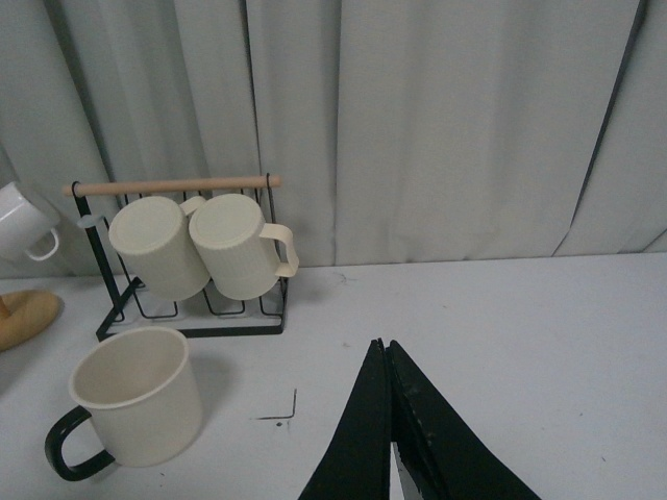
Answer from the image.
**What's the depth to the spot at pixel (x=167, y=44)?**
43.6cm

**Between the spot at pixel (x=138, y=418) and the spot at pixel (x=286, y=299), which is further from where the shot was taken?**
the spot at pixel (x=286, y=299)

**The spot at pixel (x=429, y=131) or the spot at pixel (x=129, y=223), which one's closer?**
the spot at pixel (x=129, y=223)

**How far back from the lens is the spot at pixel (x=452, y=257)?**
63.1cm

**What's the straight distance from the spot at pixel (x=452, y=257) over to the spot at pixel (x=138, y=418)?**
47.3cm

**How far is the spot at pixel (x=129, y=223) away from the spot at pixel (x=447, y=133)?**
37.5cm

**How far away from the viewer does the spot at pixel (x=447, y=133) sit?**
50.8cm

